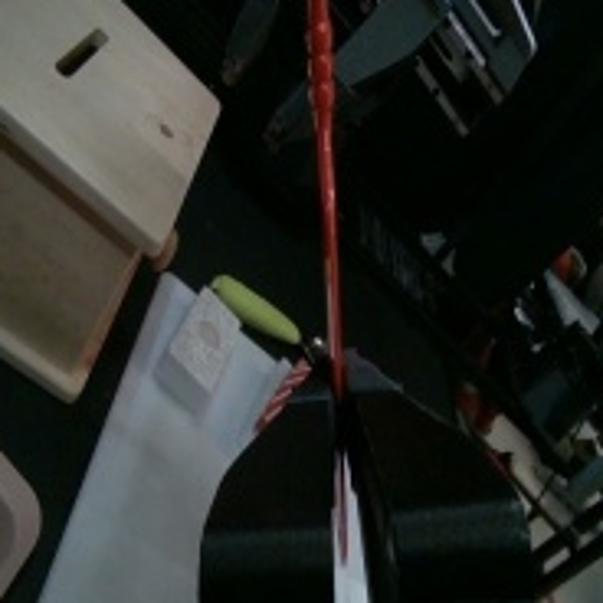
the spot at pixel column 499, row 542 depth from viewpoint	7.0 centimeters
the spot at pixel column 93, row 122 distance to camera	25.8 centimeters
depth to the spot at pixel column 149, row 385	33.8 centimeters
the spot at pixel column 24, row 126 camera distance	22.7 centimeters
